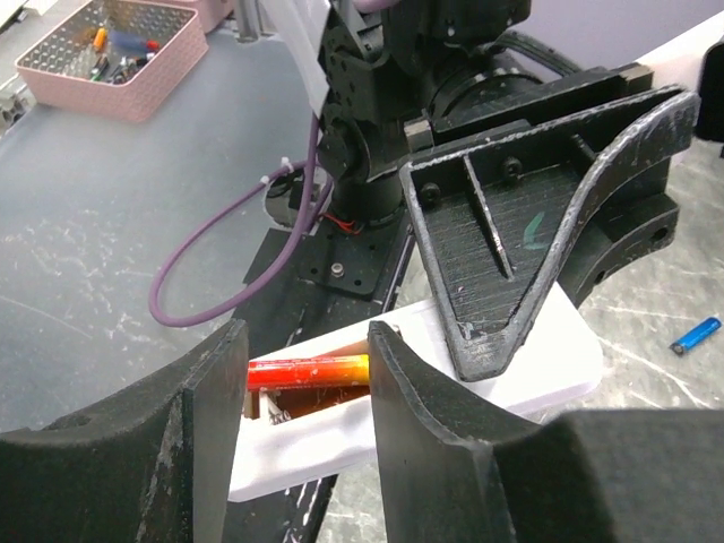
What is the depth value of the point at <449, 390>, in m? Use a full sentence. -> From the viewpoint of this photo, the point at <449, 390> is 0.092 meters away.
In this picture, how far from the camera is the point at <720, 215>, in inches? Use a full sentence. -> Looking through the camera, the point at <720, 215> is about 18.7 inches away.
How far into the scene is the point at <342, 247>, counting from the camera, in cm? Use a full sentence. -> From where the picture was taken, the point at <342, 247> is about 44.3 centimeters away.
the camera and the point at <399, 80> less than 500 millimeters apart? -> yes
